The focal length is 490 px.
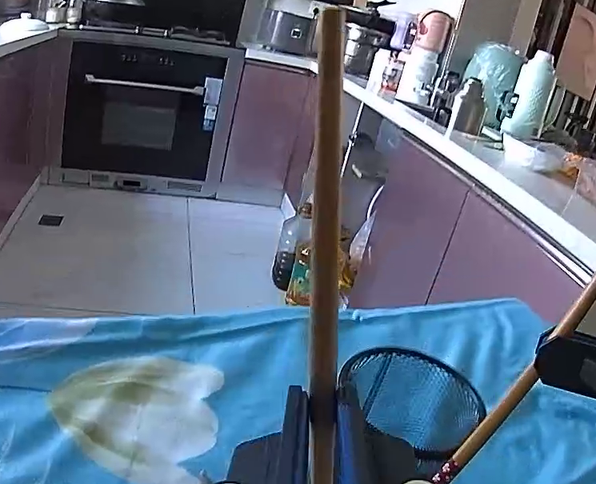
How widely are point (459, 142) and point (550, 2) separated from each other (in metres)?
2.81

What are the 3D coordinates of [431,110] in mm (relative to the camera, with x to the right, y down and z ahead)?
(452, -456, 1606)

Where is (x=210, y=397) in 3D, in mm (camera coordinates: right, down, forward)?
(-70, 121, 369)

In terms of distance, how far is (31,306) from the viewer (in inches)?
58.24

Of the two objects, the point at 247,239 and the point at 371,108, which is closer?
the point at 371,108

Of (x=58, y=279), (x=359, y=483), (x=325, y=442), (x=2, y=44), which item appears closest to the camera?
(x=359, y=483)

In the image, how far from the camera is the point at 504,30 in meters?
1.73

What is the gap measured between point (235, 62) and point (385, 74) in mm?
752

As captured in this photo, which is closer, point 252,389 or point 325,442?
point 325,442

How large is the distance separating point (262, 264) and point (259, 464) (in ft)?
6.57

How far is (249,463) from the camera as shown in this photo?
9.2 centimetres

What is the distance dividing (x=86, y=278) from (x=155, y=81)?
1.03 metres

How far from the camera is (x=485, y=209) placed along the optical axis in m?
1.00

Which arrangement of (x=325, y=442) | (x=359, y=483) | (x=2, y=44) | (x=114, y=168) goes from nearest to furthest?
(x=359, y=483)
(x=325, y=442)
(x=2, y=44)
(x=114, y=168)

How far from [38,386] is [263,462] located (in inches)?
12.17

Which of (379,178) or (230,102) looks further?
(230,102)

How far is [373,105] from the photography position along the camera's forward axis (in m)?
1.60

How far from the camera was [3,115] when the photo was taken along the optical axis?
1511mm

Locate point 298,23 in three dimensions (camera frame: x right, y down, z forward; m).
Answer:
(-0.004, -1.143, 2.402)

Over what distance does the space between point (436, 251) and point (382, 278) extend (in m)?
0.31

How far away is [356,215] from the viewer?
182.6cm

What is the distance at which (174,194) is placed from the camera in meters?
2.50

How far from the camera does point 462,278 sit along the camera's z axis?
3.492 ft
